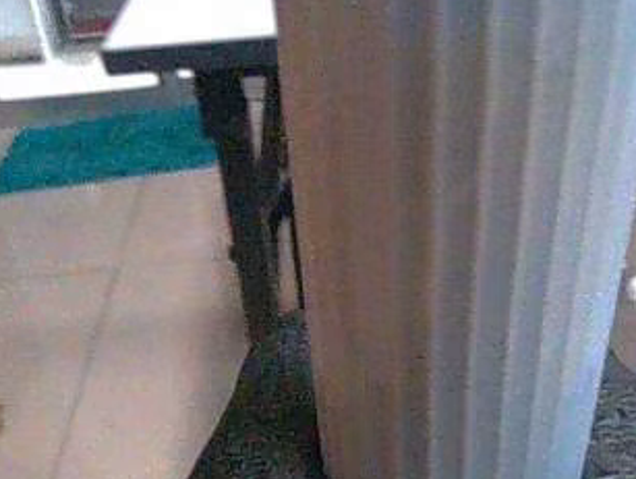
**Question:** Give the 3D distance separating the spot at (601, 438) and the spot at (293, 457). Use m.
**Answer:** That's roughly 0.024 metres.

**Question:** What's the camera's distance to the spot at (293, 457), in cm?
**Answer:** The depth is 6.6 centimetres.

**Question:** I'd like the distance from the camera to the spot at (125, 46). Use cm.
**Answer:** Around 49.3 centimetres.

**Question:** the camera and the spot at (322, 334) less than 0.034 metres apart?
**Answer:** No.

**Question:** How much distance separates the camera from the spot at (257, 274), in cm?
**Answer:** 62.6 centimetres.

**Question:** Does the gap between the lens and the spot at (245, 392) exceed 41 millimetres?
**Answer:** Yes.

